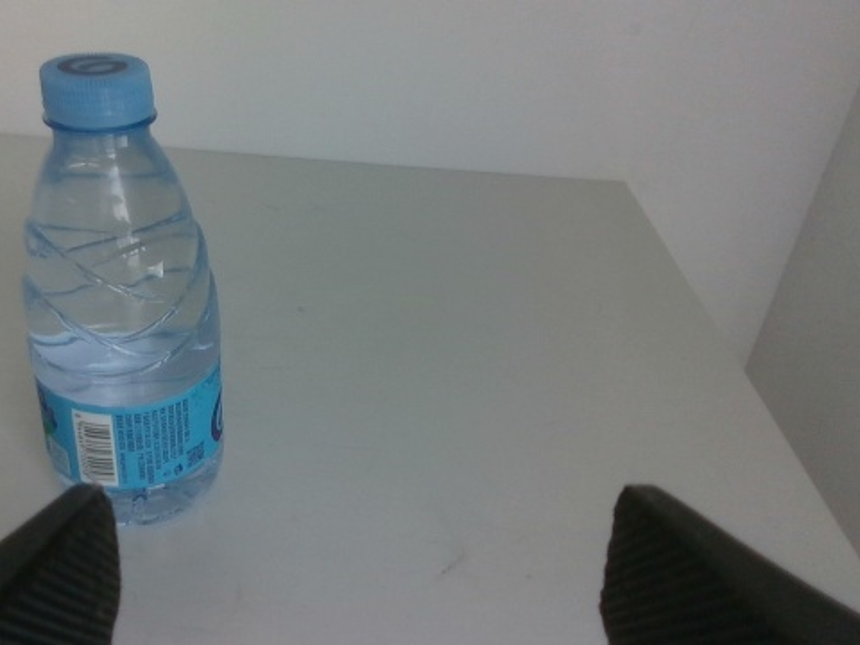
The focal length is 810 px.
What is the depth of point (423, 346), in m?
0.411
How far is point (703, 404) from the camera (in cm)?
38.2
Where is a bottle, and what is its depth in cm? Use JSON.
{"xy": [119, 289], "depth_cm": 25.1}
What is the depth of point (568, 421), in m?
0.364
